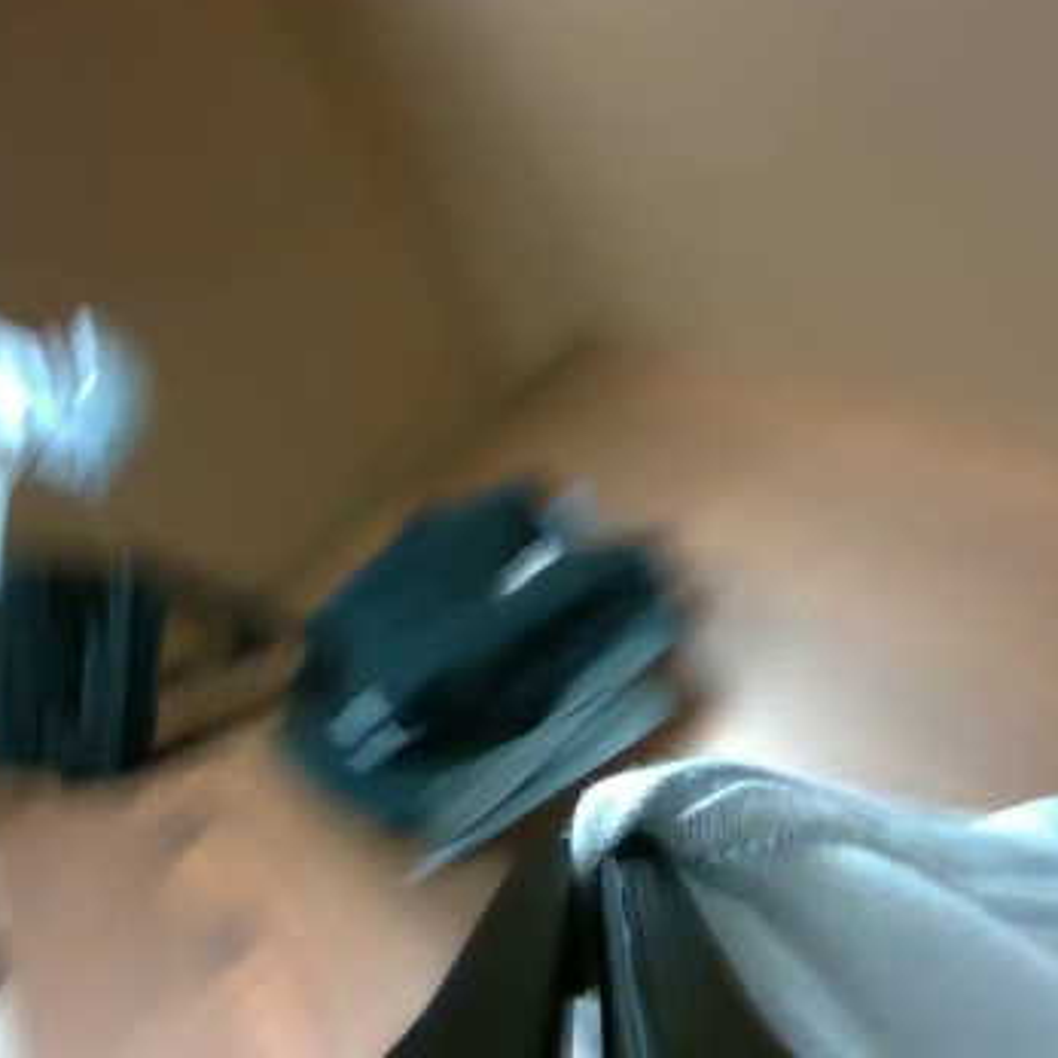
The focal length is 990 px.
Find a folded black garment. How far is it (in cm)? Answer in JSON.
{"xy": [492, 678], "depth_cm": 59.4}
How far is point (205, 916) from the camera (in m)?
0.696
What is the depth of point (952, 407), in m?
0.749
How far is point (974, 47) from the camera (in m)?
0.528
